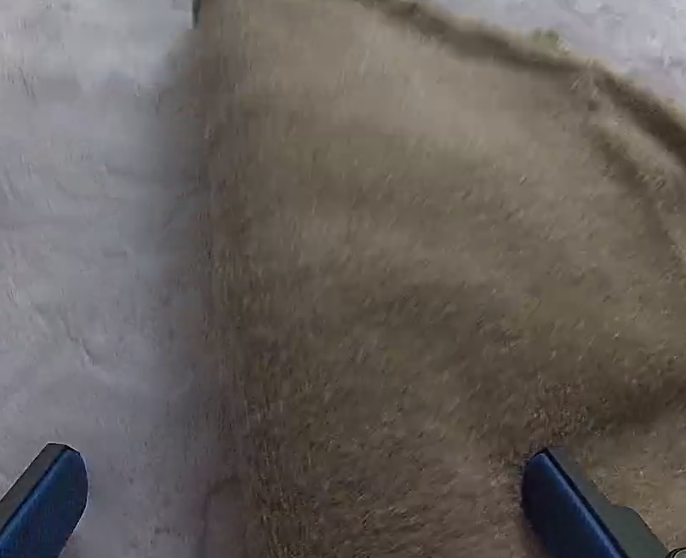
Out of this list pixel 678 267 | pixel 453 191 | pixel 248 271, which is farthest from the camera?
pixel 678 267

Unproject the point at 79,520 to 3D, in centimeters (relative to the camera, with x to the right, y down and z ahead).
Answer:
(-6.2, 5.7, 10.5)

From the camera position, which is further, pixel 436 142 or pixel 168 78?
pixel 168 78

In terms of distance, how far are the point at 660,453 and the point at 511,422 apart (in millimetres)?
62

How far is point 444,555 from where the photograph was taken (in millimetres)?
98

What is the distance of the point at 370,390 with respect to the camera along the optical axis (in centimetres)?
10.7

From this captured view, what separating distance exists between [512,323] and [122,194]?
11.4cm

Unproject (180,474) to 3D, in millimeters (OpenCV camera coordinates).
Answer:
(-39, 47, 117)

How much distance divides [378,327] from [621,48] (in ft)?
0.885

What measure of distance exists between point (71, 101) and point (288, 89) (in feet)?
0.256

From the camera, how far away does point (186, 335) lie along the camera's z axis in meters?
0.132

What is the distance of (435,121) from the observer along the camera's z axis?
14.5 centimetres

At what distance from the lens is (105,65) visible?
6.28 inches

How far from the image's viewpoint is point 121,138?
151 mm

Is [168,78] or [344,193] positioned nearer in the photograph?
[344,193]

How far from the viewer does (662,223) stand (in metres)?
0.167

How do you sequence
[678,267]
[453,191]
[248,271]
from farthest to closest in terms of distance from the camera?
[678,267]
[453,191]
[248,271]

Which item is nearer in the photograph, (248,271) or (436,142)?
(248,271)

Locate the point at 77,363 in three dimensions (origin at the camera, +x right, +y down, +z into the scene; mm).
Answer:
(-68, 21, 122)

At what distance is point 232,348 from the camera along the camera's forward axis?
0.362 feet

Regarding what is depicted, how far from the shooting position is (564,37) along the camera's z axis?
0.250m

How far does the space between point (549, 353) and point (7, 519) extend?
0.127m

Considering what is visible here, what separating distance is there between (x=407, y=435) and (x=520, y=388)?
3.4cm
